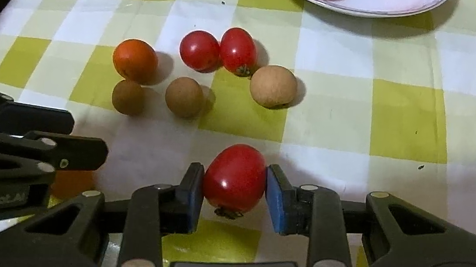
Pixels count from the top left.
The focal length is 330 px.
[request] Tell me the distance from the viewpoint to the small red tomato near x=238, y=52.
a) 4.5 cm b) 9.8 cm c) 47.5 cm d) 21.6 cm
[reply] d)
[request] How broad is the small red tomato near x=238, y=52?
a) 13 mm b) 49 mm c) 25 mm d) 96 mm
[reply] c)
